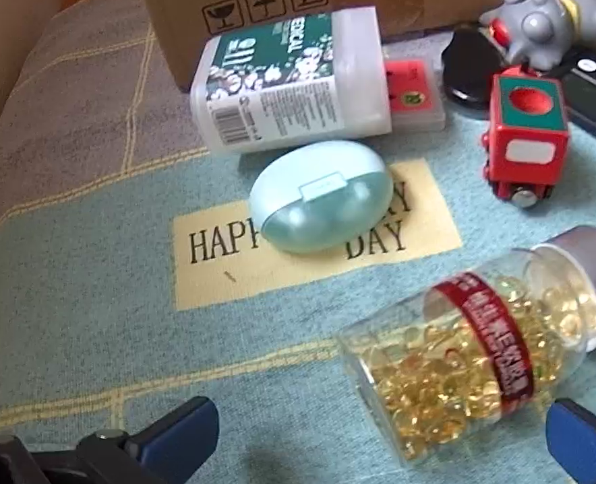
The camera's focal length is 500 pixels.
| the capsule bottle at x=491, y=350 depth (from camera) | 12.2 centimeters |
| the surface at x=139, y=157 vs the surface at x=509, y=404 depth delta | 14.2 centimeters |
| the surface at x=218, y=332 camera depth | 19.1 centimeters |
| depth at the blanket at x=52, y=357 | 19.8 centimeters |
| distance the blanket at x=52, y=357 to the capsule bottle at x=491, y=350 | 17.8 centimeters |
| the surface at x=282, y=321 distance to camera | 18.9 centimeters |
| the surface at x=396, y=178 to the surface at x=329, y=218 dist | 4.7 centimeters |
| distance from camera to the surface at x=396, y=178 | 22.1 centimeters |
